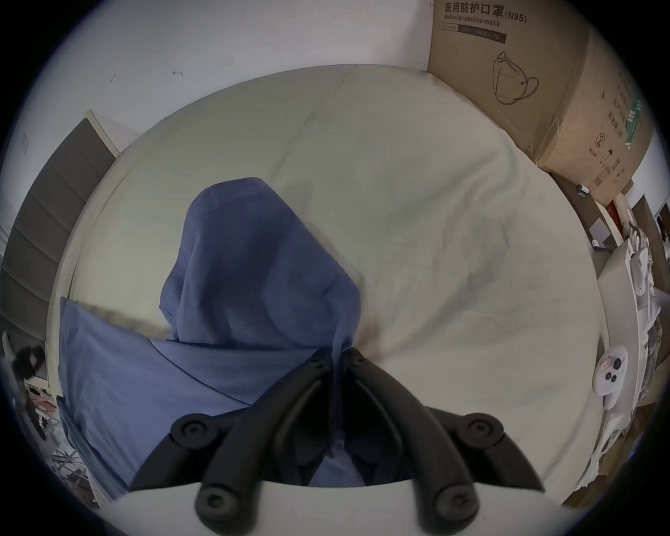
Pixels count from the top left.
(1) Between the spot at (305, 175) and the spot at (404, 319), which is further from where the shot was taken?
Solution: spot at (305, 175)
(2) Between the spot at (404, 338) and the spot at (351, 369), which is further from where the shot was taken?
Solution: spot at (404, 338)
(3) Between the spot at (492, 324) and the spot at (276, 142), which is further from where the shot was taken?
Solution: spot at (276, 142)
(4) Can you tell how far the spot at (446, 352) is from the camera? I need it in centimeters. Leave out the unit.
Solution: 10.3
